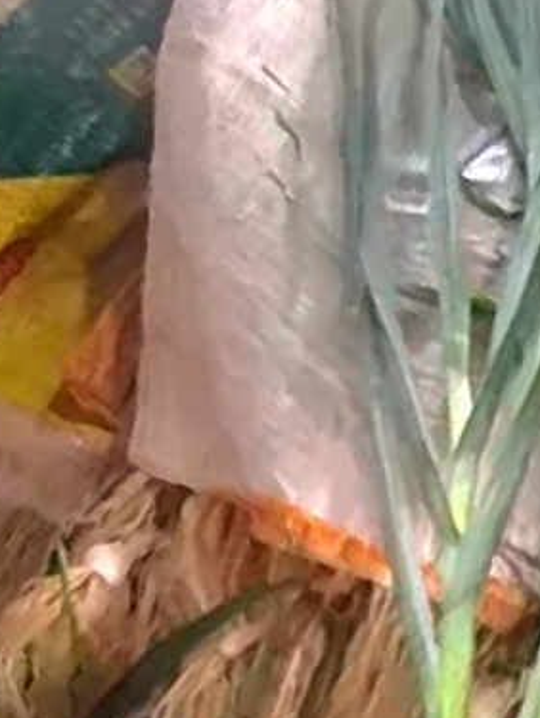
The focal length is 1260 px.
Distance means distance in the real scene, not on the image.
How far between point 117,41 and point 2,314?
0.146 metres

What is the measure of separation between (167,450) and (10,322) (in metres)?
0.147

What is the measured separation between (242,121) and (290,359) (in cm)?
11.3

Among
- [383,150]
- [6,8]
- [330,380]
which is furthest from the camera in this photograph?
[6,8]

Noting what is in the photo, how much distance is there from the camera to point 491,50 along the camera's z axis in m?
0.566

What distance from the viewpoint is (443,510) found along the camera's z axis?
373 millimetres

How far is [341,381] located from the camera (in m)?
0.475

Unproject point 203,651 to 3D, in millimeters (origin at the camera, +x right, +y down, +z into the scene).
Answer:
(-24, 105, 462)

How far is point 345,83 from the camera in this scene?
55.9cm

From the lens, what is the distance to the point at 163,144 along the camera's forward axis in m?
0.528

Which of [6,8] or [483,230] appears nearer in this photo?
[483,230]

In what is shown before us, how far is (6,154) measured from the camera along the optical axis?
0.578 metres

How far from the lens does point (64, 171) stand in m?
0.571

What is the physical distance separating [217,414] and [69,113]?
0.191 m

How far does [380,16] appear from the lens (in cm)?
57.8

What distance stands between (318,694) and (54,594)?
0.104m

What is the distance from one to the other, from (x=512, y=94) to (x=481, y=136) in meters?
0.023

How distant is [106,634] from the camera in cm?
49.7

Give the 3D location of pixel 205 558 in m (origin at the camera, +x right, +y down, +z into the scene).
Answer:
(-0.025, 0.074, 0.477)

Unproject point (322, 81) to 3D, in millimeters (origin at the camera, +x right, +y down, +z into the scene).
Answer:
(23, -123, 554)

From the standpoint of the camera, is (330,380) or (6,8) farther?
(6,8)

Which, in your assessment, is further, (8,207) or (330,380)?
(8,207)

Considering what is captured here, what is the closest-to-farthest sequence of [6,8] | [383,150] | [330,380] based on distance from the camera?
[330,380], [383,150], [6,8]
